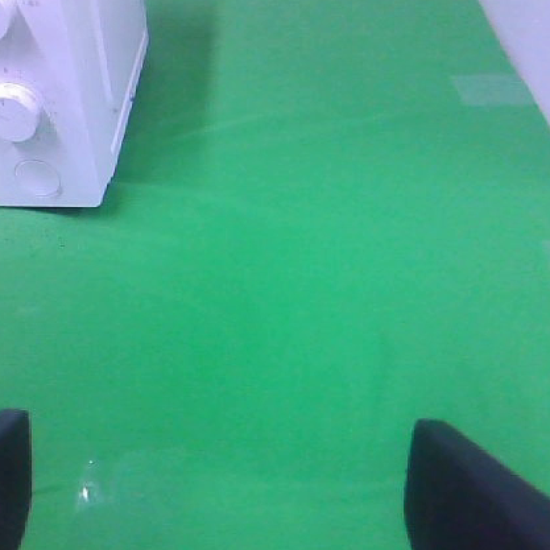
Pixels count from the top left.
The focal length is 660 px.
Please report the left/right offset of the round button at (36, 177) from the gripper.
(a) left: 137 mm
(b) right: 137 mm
a
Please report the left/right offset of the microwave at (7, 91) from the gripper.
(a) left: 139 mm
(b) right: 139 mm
a
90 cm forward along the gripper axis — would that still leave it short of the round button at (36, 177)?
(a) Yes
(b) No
b
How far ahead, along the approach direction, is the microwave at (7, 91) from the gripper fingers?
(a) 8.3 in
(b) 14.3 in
b
